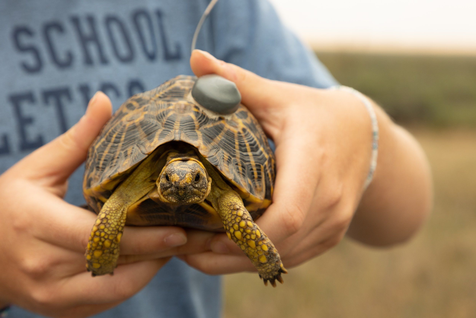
Q: How far into the scene is the beaded bracelet at 373,129, counting from the camera?
A: approx. 366 mm
